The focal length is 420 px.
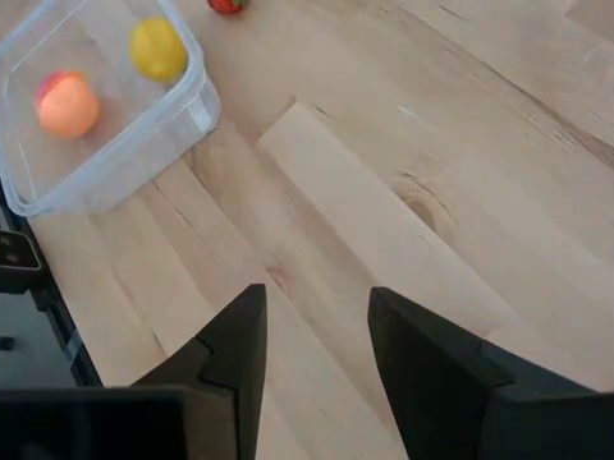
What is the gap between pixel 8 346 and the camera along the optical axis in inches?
53.24

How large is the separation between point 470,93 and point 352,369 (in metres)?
0.179

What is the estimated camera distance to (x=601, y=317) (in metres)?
0.214

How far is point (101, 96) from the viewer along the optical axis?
0.358m

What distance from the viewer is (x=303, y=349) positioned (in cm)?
25.3

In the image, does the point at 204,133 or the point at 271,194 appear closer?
the point at 271,194

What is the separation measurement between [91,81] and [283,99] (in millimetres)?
198

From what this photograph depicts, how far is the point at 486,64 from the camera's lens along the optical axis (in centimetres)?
26.2

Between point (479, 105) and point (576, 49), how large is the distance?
58 mm

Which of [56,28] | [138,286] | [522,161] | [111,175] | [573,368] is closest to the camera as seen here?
[573,368]

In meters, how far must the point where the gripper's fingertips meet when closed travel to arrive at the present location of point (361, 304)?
0.145

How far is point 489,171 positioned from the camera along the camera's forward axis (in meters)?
0.246

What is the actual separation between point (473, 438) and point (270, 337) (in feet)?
0.673

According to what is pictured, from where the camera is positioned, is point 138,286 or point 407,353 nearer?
point 407,353

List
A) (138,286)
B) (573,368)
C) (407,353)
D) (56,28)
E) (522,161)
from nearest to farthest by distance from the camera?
(407,353) < (573,368) < (522,161) < (138,286) < (56,28)

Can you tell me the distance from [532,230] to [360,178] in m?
0.100

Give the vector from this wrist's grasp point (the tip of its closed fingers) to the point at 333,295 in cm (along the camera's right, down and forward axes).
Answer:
(1.4, 2.0, 14.6)

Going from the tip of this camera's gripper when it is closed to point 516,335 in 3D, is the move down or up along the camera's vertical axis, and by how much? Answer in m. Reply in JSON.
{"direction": "down", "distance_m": 0.035}

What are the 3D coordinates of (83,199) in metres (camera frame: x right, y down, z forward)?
(-0.153, -0.021, 0.272)

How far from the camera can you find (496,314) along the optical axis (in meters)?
0.227

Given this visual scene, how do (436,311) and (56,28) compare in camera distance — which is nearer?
(436,311)

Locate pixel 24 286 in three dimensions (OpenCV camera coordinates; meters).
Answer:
(-0.225, 0.045, 0.311)

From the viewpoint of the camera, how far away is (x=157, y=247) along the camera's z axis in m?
0.302

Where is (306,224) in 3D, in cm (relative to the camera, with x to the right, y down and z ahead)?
(-0.1, -0.4, 27.2)

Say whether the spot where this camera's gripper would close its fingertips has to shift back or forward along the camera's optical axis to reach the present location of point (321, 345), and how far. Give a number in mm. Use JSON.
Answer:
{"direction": "forward", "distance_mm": 140}

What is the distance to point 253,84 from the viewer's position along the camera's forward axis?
311 mm

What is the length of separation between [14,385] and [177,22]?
153.0 cm
